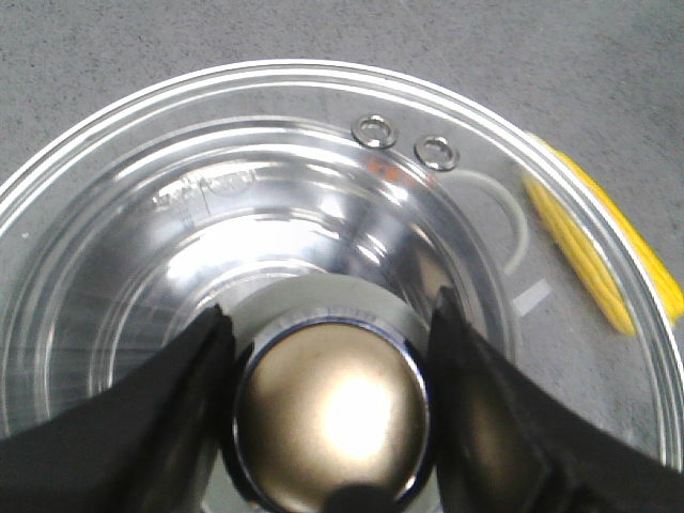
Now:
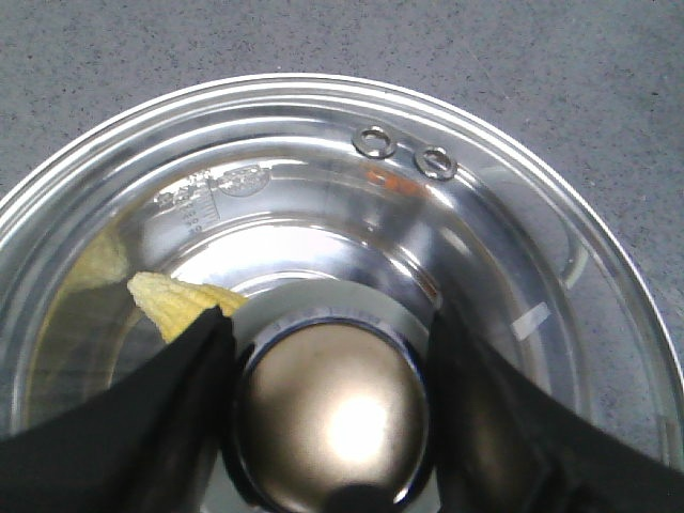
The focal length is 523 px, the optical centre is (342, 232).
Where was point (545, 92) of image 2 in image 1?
[513, 97]
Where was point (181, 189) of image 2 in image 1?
[176, 191]
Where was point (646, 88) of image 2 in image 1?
[606, 92]
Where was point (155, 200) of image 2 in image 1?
[154, 200]
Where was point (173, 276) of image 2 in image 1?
[168, 265]
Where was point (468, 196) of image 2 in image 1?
[431, 192]
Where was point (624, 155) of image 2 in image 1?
[585, 155]
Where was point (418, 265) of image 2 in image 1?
[391, 254]
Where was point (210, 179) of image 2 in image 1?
[202, 180]
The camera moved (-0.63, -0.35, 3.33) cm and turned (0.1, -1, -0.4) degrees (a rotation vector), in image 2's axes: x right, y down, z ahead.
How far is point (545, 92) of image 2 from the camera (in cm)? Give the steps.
Match in image 1: (513, 97)
Lens distortion: small
With the camera's turn undone = (513, 97) rotated by (-0.1, 1, 0.4) degrees = (524, 98)
Disparity in x = 524 - 545 = -21 px
Pixels from centre = 524 - 342 = 182 px
Depth = (focal length * move right - pixels from centre * move ahead) / disparity = (523 * (-0.63) - 182 * 3.33) / (-21) = (-329.49 - 606.06) / (-21) = -935.55 / (-21) = 44.5 cm
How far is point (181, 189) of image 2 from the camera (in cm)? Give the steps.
Match in image 1: (176, 191)
Lens distortion: small
With the camera's turn undone = (176, 191) rotated by (-0.1, 1, 0.4) degrees = (186, 191)
Disparity in x = 186 - 181 = 5 px, too small to triangulate
Estimated depth: about 25.4 cm
